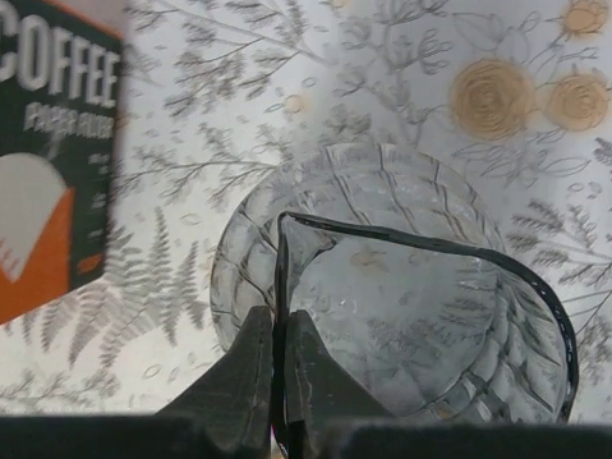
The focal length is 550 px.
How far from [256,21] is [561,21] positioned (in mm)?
147

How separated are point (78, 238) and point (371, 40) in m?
0.176

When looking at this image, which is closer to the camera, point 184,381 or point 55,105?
point 55,105

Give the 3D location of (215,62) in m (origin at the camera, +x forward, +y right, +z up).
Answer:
(0.290, -0.048, 0.087)

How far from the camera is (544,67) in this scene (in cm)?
27.0

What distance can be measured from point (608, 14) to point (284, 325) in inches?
9.23

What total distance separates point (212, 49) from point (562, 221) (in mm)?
197

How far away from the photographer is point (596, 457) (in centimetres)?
3.2

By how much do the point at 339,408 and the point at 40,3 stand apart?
0.673 feet

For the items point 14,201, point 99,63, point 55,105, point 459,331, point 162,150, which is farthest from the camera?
point 162,150

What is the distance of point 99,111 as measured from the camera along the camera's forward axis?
0.274 m

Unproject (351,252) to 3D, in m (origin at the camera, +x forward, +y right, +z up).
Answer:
(0.187, 0.015, -0.008)

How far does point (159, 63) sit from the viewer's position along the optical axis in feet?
0.962

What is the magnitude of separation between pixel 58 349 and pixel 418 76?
0.253 m

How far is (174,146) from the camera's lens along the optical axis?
0.297 metres

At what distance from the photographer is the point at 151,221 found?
0.994 ft

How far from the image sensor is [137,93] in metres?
0.297

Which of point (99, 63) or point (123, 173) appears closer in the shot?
point (99, 63)

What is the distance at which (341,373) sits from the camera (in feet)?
0.311

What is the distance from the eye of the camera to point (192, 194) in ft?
0.979

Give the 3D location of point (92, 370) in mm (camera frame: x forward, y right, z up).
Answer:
(317, -126, -83)

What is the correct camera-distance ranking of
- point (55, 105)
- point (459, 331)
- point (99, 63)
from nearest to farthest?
point (459, 331)
point (55, 105)
point (99, 63)

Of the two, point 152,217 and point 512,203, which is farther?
point 152,217
